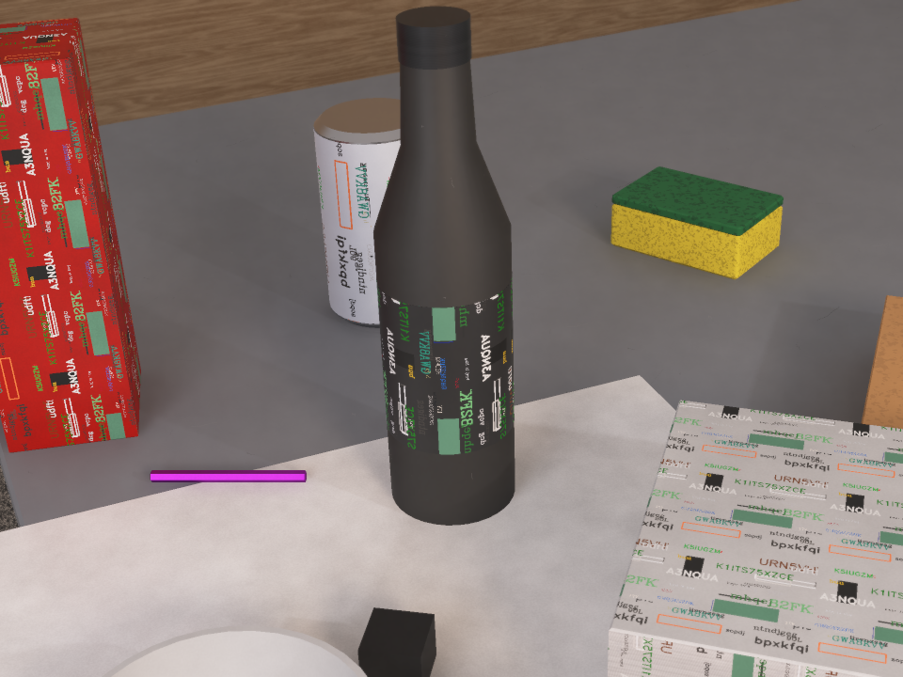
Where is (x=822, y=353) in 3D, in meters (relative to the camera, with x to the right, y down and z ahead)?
(0.208, 0.008, 0.742)

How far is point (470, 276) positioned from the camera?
0.556m

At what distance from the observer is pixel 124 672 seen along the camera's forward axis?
49.0 cm

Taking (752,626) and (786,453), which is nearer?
(752,626)

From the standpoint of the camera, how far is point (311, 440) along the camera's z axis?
2.244 feet

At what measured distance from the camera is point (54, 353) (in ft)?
2.166

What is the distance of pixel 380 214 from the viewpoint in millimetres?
567

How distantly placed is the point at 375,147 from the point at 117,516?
242 mm

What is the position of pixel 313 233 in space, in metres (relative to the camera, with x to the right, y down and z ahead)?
(-0.094, -0.072, 0.905)

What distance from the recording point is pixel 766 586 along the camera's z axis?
1.578ft

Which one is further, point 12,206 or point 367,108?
point 367,108

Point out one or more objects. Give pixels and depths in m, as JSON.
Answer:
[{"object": "block", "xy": [398, 644], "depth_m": 0.517}]

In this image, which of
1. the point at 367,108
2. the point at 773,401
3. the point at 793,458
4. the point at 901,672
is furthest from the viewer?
the point at 367,108

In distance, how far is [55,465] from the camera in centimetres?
67.2

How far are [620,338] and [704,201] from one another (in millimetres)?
130

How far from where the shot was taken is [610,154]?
3.316 feet

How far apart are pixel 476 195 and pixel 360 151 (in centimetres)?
19.2

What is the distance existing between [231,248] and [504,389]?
1.144 ft
